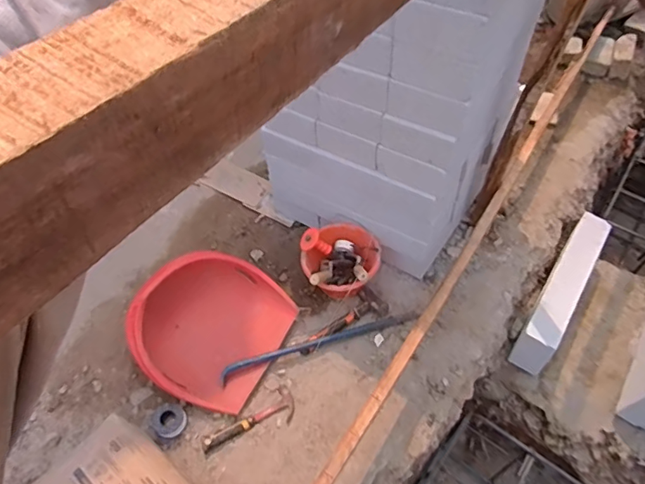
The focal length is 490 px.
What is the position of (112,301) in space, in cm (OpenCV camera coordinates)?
(-70.9, 20.2, 166.9)

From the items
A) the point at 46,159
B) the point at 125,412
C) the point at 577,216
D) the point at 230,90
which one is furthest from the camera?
the point at 577,216

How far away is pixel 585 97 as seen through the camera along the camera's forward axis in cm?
223.2

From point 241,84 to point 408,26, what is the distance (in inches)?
39.98

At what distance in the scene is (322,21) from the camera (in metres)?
0.222

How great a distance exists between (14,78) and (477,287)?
1.637m

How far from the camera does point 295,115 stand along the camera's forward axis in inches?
58.07

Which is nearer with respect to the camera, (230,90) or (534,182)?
(230,90)

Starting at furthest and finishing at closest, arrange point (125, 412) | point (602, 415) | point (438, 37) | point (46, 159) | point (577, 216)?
point (577, 216)
point (602, 415)
point (125, 412)
point (438, 37)
point (46, 159)

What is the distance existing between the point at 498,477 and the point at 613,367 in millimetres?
753

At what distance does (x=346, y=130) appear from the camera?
55.56 inches

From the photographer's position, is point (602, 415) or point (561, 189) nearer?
point (602, 415)

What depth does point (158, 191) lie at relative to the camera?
0.186 metres

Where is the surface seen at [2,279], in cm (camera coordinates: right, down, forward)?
(-9.5, 1.1, 14.7)

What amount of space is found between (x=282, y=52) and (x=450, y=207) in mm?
1468

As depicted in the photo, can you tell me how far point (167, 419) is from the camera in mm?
1401

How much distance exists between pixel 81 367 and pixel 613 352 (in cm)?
173.8

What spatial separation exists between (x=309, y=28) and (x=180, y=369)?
4.949 ft

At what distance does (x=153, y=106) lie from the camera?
0.160 m

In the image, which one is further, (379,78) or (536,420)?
(536,420)

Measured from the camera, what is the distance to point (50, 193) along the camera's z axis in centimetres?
14.5

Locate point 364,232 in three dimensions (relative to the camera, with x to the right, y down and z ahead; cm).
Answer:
(14.0, -3.1, 164.8)

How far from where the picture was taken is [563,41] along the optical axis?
1.252 meters
